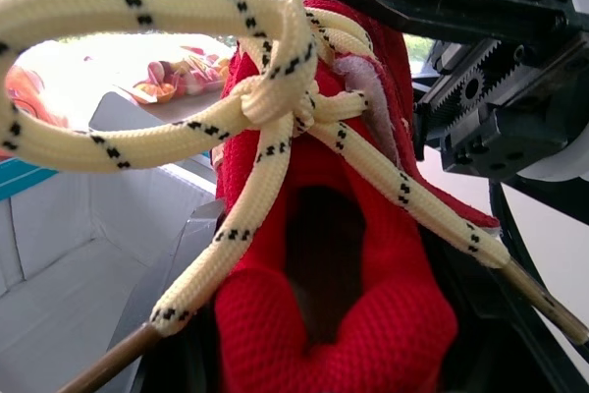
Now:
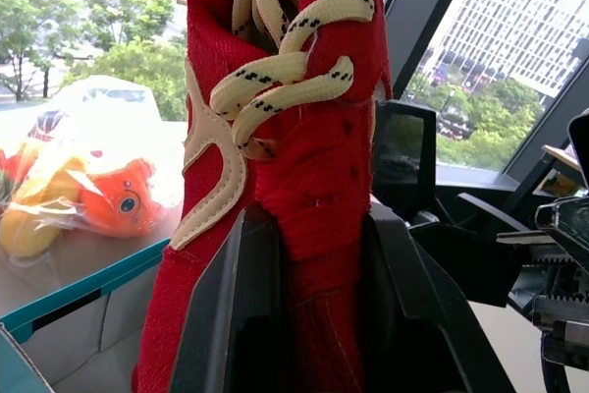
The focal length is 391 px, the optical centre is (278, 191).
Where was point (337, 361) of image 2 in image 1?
moved
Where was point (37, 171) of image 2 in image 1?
out of view
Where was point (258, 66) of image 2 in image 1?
moved
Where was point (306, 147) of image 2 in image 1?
moved
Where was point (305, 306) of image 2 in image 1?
moved
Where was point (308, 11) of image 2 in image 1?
moved
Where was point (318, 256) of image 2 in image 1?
moved
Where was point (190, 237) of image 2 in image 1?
moved
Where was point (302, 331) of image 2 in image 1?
moved
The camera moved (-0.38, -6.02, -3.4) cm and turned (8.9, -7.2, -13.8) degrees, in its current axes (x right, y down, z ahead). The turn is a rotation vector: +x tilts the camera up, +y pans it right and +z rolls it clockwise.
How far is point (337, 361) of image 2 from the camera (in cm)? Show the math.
Same point in image 1: it moved, so can't triangulate
Depth by eye ≈ 6.7 cm
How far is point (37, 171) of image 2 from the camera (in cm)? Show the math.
Same point in image 1: out of view, so can't triangulate
Depth by eye ≈ 34.7 cm
